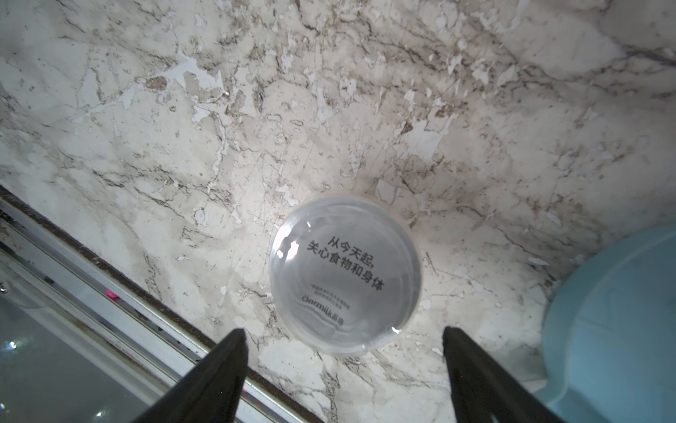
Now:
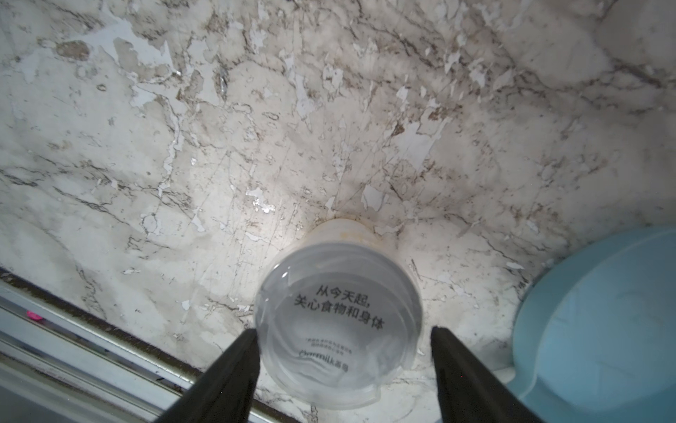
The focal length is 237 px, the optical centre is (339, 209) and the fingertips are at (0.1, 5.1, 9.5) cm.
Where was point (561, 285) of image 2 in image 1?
[588, 280]
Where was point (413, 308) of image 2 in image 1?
[413, 276]
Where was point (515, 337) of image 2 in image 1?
[544, 342]
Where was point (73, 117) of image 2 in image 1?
[152, 132]
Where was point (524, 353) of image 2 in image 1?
[554, 359]
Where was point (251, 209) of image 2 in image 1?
[279, 203]
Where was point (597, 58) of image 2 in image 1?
[606, 46]
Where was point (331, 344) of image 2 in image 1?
[332, 296]
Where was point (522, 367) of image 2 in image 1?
[553, 376]
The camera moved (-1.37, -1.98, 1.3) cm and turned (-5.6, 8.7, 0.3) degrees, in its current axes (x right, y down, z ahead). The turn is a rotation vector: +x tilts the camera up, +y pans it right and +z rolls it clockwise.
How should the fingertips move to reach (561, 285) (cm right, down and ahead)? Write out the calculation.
Match in image 1: (588, 280)
Lens distortion: small
With the camera's turn undone = (588, 280) rotated by (5.6, -8.7, -0.3) degrees = (518, 247)
Disparity in x = 518 - 561 = -43 px
Pixels from centre = 518 - 339 = 179 px
Depth = (focal length * move right - pixels from centre * move ahead) / disparity = (237 * (-1.37) - 179 * 1.3) / (-43) = (-324.69 - 232.7) / (-43) = -557.39 / (-43) = 13.0 cm
Right of the camera ≈ 12.2 cm
Down from the camera ≈ 3.9 cm
From the fingertips = (right, down, depth) - fingertips = (12.2, 3.9, 13.0) - (0.1, 5.1, 9.5) = (12.1, -1.2, 3.5) cm
Is that point where the fingertips would close? no
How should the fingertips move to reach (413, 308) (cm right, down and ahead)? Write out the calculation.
Match in image 1: (413, 276)
Lens distortion: small
With the camera's turn undone = (413, 276) rotated by (5.6, -8.7, -0.3) degrees = (374, 249)
Disparity in y = 249 - 308 = -59 px
Pixels from centre = 249 - 209 = 40 px
Depth = (focal length * move down - pixels from centre * move ahead) / disparity = (237 * (-1.98) - 40 * 1.3) / (-59) = (-469.26 - 52) / (-59) = -521.26 / (-59) = 8.8 cm
Right of the camera ≈ 2.7 cm
Down from the camera ≈ 3.4 cm
From the fingertips = (right, down, depth) - fingertips = (2.7, 3.4, 8.8) - (0.1, 5.1, 9.5) = (2.6, -1.7, -0.7) cm
Is that point where the fingertips would close? maybe
